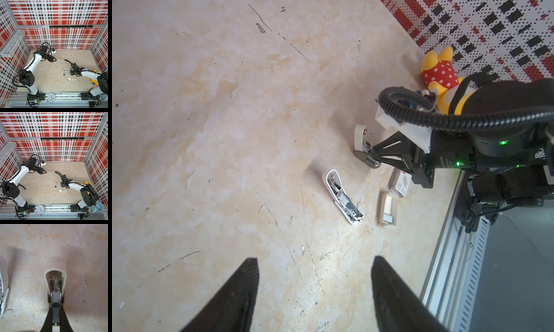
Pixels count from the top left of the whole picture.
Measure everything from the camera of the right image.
Q: Tell me how much farther the gripper must advance to line up with the staples near x=388, y=218.
A: 92 millimetres
B: 144 millimetres
C: 227 millimetres
D: 58 millimetres
A: C
Q: Am I, at my fingertips, closer than 200 millimetres to the printed box sleeve near x=400, y=184?
A: Yes
B: No
A: B
Q: Need to know: does aligning with the staples near x=388, y=218 require a leftward move of the jaws?
A: No
B: Yes
A: A
